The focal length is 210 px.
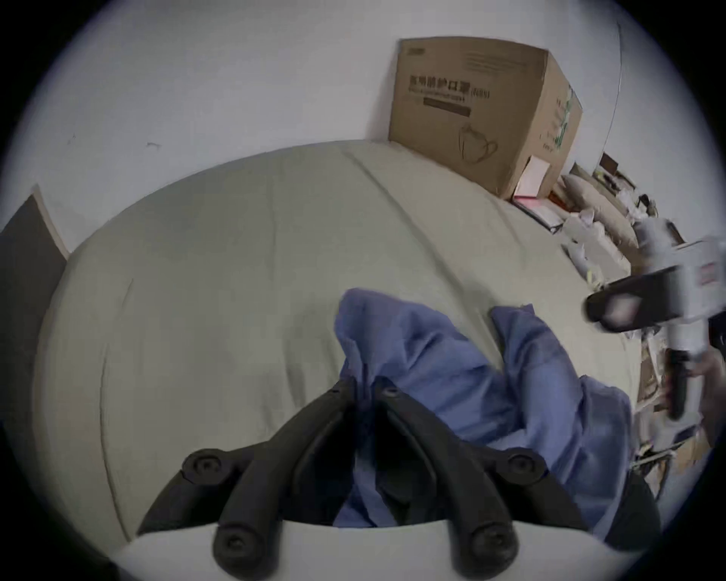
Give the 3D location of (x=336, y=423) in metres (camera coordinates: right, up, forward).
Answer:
(-0.010, -0.049, 0.069)

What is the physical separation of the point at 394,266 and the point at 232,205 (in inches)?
13.15

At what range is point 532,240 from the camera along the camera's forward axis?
14.58 inches

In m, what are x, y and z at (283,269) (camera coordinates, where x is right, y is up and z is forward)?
(-0.096, 0.026, 0.248)

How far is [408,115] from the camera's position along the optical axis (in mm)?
653

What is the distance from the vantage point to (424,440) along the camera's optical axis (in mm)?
55

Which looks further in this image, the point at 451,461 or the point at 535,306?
the point at 535,306

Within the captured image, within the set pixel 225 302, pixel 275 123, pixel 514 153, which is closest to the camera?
pixel 225 302

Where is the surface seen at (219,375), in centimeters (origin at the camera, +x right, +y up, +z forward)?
(-13.3, -7.8, 16.0)

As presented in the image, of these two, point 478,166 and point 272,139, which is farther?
point 272,139

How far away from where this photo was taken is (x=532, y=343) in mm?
161

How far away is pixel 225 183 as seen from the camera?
425mm

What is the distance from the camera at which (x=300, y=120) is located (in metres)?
0.59

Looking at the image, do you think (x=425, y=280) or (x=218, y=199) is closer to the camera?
(x=425, y=280)

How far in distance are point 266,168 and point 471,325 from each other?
590 millimetres

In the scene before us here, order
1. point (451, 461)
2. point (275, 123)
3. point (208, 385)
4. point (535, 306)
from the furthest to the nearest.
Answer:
point (275, 123)
point (535, 306)
point (208, 385)
point (451, 461)

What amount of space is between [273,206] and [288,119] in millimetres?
518

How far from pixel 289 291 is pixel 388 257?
0.429 feet

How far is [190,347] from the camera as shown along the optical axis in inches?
6.78

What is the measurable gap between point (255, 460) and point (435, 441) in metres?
0.06

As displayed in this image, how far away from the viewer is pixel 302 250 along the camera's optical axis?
0.892 ft

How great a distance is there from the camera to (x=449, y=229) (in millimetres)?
337

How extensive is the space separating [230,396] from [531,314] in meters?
0.32
